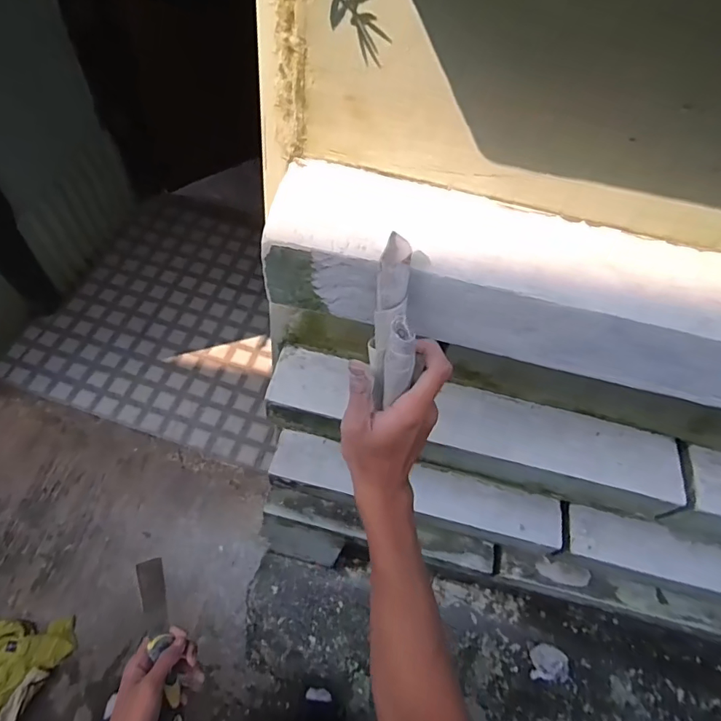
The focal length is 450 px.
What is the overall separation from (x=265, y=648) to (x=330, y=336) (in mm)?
1161

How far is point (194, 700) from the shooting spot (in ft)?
3.93

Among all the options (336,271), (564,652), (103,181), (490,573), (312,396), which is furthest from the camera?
(103,181)

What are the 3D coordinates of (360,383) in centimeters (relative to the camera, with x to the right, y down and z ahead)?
(-0.2, 1.9, 36.7)

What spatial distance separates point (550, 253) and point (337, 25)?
0.22 m

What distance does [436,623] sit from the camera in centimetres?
40.8

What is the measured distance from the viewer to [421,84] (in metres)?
0.33

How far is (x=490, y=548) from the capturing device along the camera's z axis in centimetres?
105.5

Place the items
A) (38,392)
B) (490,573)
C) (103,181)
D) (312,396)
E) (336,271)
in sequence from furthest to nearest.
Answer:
(103,181)
(38,392)
(490,573)
(312,396)
(336,271)

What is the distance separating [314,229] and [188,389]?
1566mm

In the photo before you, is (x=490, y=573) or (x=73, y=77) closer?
(x=490, y=573)

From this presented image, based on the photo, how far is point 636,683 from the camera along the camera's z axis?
138.1 centimetres

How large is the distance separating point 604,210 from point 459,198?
0.11 metres

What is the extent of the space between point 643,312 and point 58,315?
210.3cm

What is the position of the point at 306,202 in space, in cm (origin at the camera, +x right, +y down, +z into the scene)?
(-4.4, -12.4, 36.3)

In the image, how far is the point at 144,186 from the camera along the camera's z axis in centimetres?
224.0

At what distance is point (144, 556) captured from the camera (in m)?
1.40

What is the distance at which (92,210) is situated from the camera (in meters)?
1.93

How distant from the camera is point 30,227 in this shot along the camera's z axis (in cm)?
168.4

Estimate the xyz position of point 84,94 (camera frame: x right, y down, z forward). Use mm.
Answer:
(-1110, -1065, 1764)

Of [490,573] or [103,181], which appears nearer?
[490,573]

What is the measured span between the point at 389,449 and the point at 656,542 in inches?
27.99

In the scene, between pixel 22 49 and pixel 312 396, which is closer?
pixel 312 396
